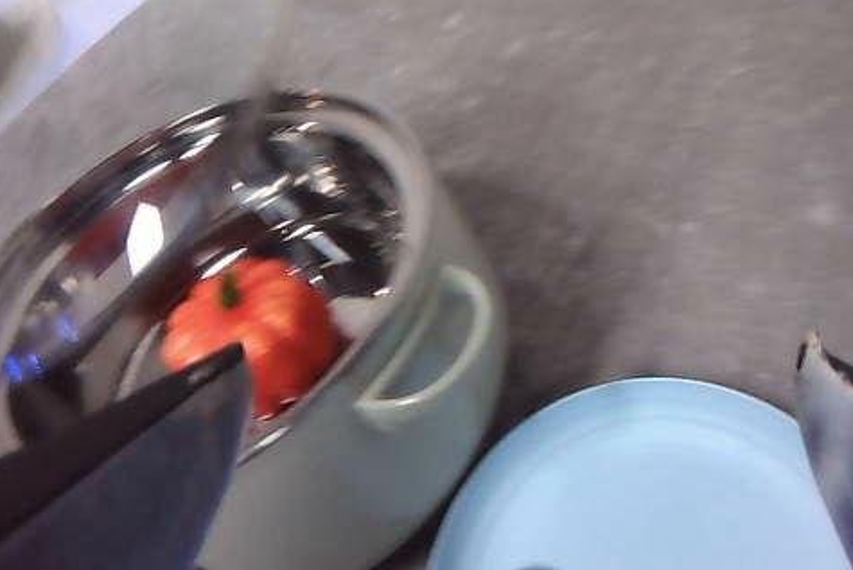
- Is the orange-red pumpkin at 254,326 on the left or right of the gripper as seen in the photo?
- left
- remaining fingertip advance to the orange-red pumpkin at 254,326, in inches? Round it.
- 9in
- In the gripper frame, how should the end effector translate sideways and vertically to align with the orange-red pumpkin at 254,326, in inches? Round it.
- 5in to the left, 5in down
